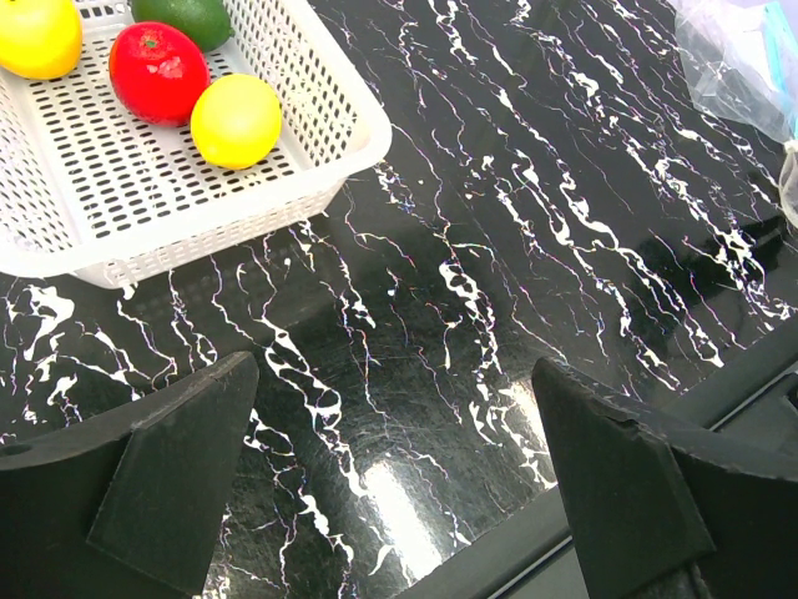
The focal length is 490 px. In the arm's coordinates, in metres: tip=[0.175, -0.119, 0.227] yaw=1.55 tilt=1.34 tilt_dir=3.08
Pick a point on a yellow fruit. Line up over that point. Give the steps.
Yellow fruit: pixel (237, 119)
Going straight down, the gripper lands at: (334, 468)
Offset right in the picture ≈ -0.100 m
Offset up in the picture ≈ 0.247 m
Picture right, in the arm's axes = (cos(yaw), sin(yaw)) = (cos(1.55), sin(1.55)) = (0.021, 1.000)
Picture up, in the arm's axes = (-sin(yaw), cos(yaw)) = (-1.000, 0.021)
Move = offset right · picture right + offset up · picture up = -0.100 · (0.021, 1.000) + 0.247 · (-1.000, 0.021) = (-0.249, -0.095) m
New position = tip + move = (0.175, -0.119) + (-0.249, -0.095) = (-0.074, -0.214) m
Distance to move = √((-0.249)² + (-0.095)²) = 0.267 m
Lined up already (within 0.02 m)? 0.267 ≥ 0.02, so no
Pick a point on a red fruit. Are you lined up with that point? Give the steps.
Red fruit: pixel (158, 68)
Going straight down, the gripper lands at: (334, 468)
Offset right in the picture ≈ -0.167 m
Offset up in the picture ≈ 0.287 m
Picture right, in the arm's axes = (cos(yaw), sin(yaw)) = (cos(1.55), sin(1.55)) = (0.021, 1.000)
Picture up, in the arm's axes = (-sin(yaw), cos(yaw)) = (-1.000, 0.021)
Move = offset right · picture right + offset up · picture up = -0.167 · (0.021, 1.000) + 0.287 · (-1.000, 0.021) = (-0.291, -0.161) m
New position = tip + move = (0.175, -0.119) + (-0.291, -0.161) = (-0.116, -0.280) m
Distance to move = √((-0.291)² + (-0.161)²) = 0.333 m
Lined up (within 0.02 m)? 0.333 ≥ 0.02, so no
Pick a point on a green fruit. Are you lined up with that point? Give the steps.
Green fruit: pixel (203, 19)
Going straight down, the gripper lands at: (334, 468)
Offset right in the picture ≈ -0.152 m
Offset up in the picture ≈ 0.373 m
Picture right, in the arm's axes = (cos(yaw), sin(yaw)) = (cos(1.55), sin(1.55)) = (0.021, 1.000)
Picture up, in the arm's axes = (-sin(yaw), cos(yaw)) = (-1.000, 0.021)
Move = offset right · picture right + offset up · picture up = -0.152 · (0.021, 1.000) + 0.373 · (-1.000, 0.021) = (-0.376, -0.144) m
New position = tip + move = (0.175, -0.119) + (-0.376, -0.144) = (-0.201, -0.263) m
Distance to move = √((-0.376)² + (-0.144)²) = 0.403 m
Lined up (within 0.02 m)? 0.403 ≥ 0.02, so no
